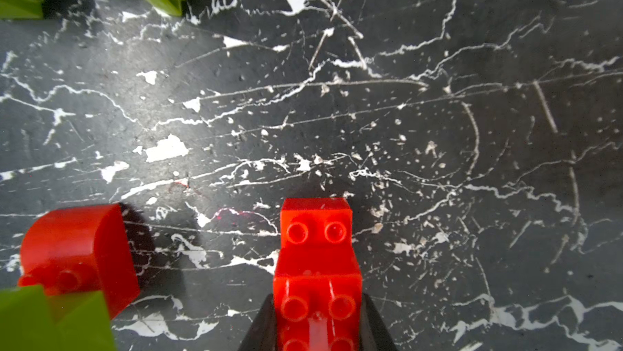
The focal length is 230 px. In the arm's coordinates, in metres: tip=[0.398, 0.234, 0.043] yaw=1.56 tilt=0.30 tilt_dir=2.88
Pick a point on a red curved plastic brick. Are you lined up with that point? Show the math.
Red curved plastic brick: at (317, 281)
Where the gripper would land: (322, 307)
Error right in the picture ≈ -0.002 m
Error up in the picture ≈ 0.019 m
Picture right, in the arm's axes = (cos(yaw), sin(yaw)) = (cos(1.56), sin(1.56)) = (0.011, 1.000)
Picture up, in the arm's axes = (-sin(yaw), cos(yaw)) = (-1.000, 0.011)
Move = error right × picture right + error up × picture up = -0.002 × (0.011, 1.000) + 0.019 × (-1.000, 0.011) = (-0.019, -0.002) m
Goal = tip + move = (0.398, 0.234) + (-0.019, -0.002) = (0.379, 0.232) m
Length of the move = √((-0.019)² + (-0.002)²) = 0.019 m
Lined up (within 0.02 m)? 0.019 < 0.02, so yes
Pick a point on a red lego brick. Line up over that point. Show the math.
Red lego brick: at (315, 220)
Where the gripper would land: (322, 307)
Error right in the picture ≈ -0.002 m
Error up in the picture ≈ 0.031 m
Picture right, in the arm's axes = (cos(yaw), sin(yaw)) = (cos(1.56), sin(1.56)) = (0.011, 1.000)
Picture up, in the arm's axes = (-sin(yaw), cos(yaw)) = (-1.000, 0.011)
Move = error right × picture right + error up × picture up = -0.002 × (0.011, 1.000) + 0.031 × (-1.000, 0.011) = (-0.031, -0.002) m
Goal = tip + move = (0.398, 0.234) + (-0.031, -0.002) = (0.367, 0.232) m
Length of the move = √((-0.031)² + (-0.002)²) = 0.031 m
Lined up to begin with (within 0.02 m)? 0.031 ≥ 0.02, so no
